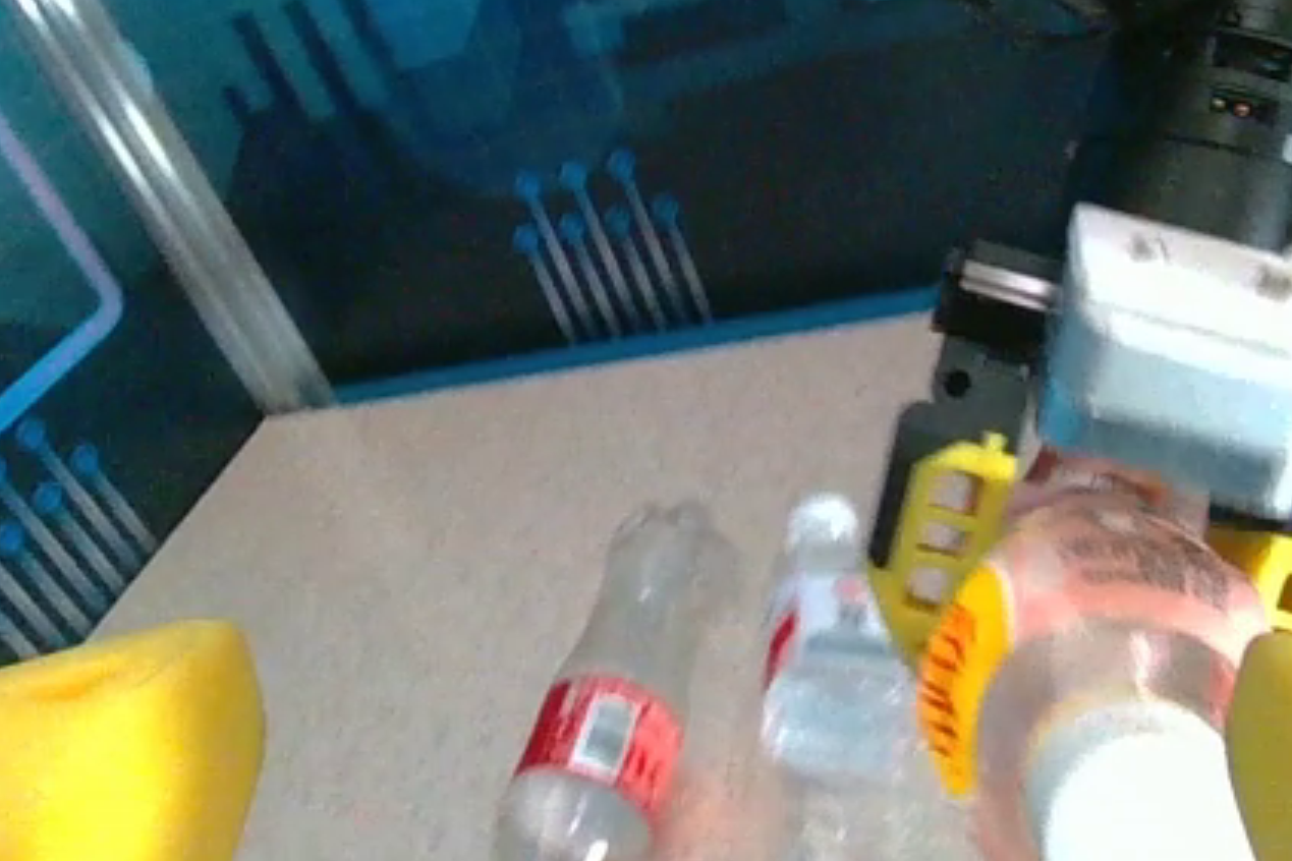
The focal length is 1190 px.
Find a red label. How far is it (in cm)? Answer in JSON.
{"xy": [609, 734], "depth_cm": 47.7}
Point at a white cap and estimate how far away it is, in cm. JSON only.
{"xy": [1143, 844], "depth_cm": 15.2}
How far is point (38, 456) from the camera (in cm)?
76.1
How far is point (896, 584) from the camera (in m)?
0.250
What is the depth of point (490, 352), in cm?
91.8
